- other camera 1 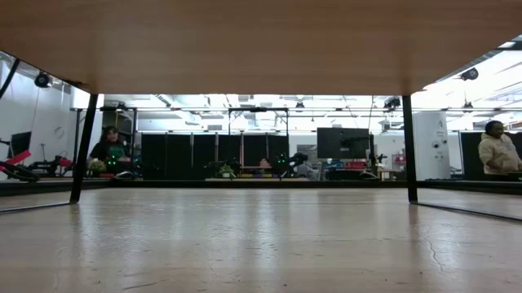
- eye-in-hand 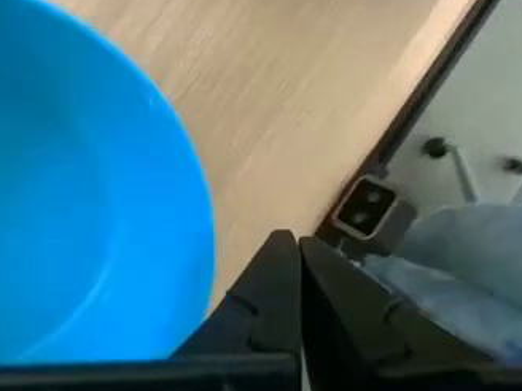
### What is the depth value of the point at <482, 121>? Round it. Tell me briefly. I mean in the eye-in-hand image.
Roughly 1.4 m from the viewpoint.

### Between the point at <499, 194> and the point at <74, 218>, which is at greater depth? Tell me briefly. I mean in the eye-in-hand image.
The point at <499, 194> sits farther back.

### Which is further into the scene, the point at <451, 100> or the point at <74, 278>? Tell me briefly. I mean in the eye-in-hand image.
The point at <451, 100> sits farther back.

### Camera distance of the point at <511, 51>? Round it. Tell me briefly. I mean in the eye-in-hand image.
1.4 m from the camera.

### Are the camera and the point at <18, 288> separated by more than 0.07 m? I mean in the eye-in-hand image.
yes

